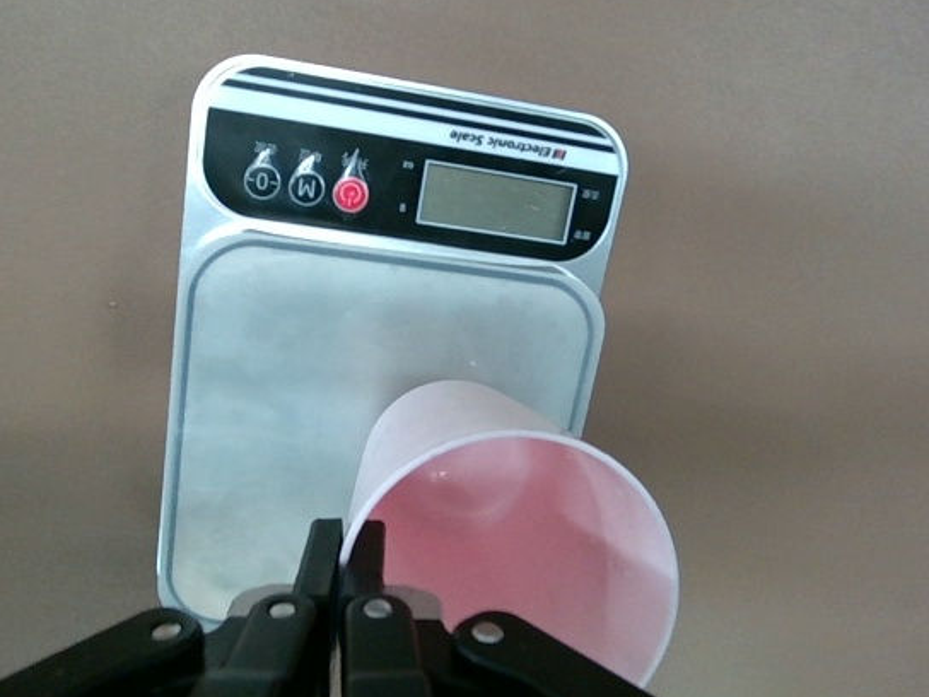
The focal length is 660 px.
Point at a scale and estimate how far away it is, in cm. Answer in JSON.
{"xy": [391, 236], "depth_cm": 22.6}
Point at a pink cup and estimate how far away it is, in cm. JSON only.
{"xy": [509, 516], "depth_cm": 21.5}
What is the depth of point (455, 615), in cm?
18.6
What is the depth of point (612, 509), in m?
0.167
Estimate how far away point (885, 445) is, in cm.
29.6
